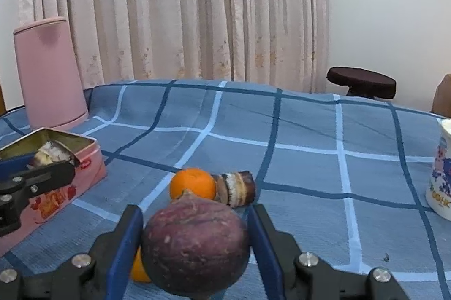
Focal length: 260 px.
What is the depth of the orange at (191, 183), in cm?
26.0
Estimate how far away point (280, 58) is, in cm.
188.4
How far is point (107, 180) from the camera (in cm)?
31.2
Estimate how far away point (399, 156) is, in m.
0.294
